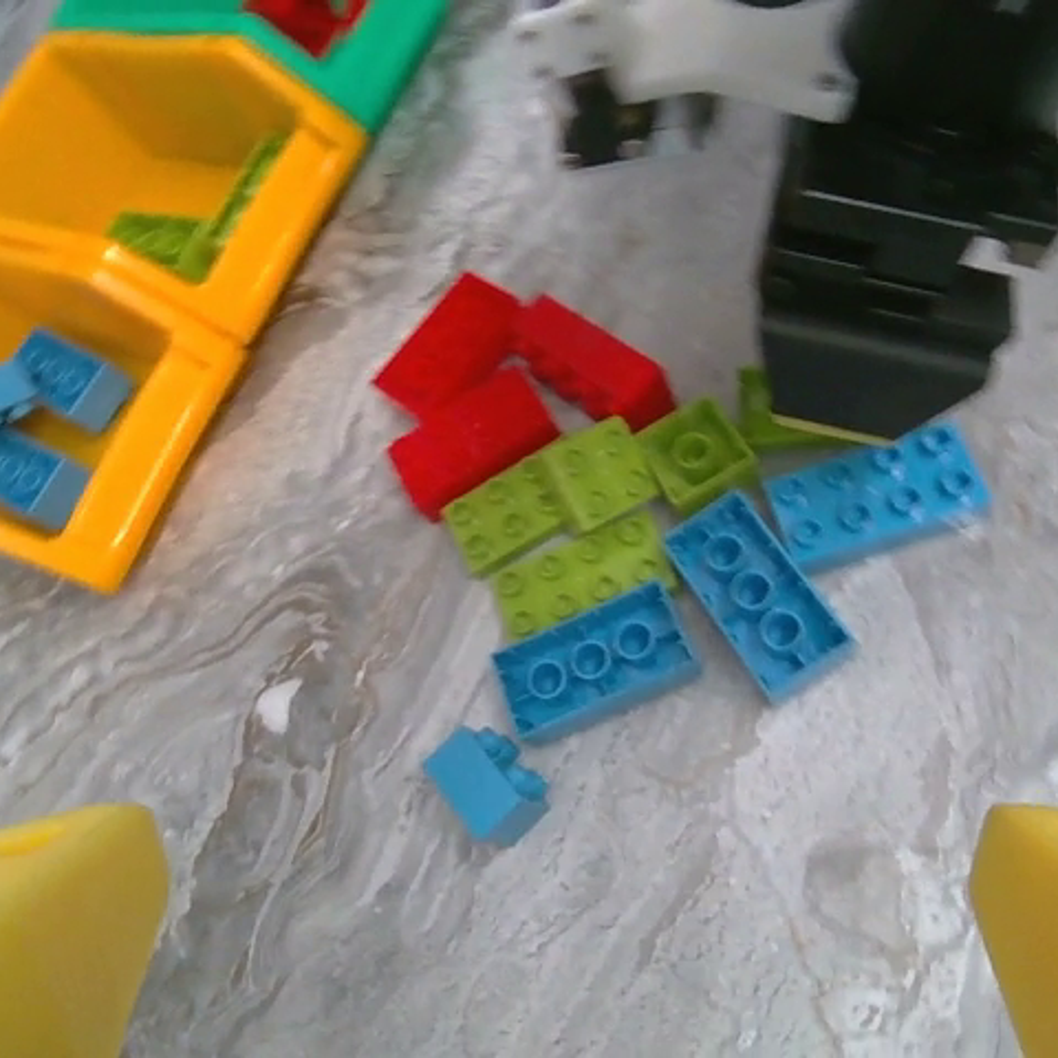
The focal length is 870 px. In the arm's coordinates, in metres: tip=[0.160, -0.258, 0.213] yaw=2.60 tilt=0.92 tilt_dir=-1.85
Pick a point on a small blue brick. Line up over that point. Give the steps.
Small blue brick: pixel (488, 783)
Going straight down, the gripper lands at: (775, 899)
Gap right in the picture ≈ -0.081 m
Gap up in the picture ≈ 0.034 m
Picture right, in the arm's axes = (cos(yaw), sin(yaw)) = (cos(2.60), sin(2.60)) = (-0.857, 0.516)
Picture up, in the arm's axes = (-sin(yaw), cos(yaw)) = (-0.516, -0.857)
Move = gap right * picture right + gap up * picture up = -0.081 * (-0.857, 0.516) + 0.034 * (-0.516, -0.857) = (0.052, -0.071) m
New position = tip + move = (0.160, -0.258) + (0.052, -0.071) = (0.212, -0.329) m
Distance to move = sqrt(0.052^2 + (-0.071)^2) = 0.088 m
Already lined up (within 0.02 m)? 0.088 >= 0.02, so no
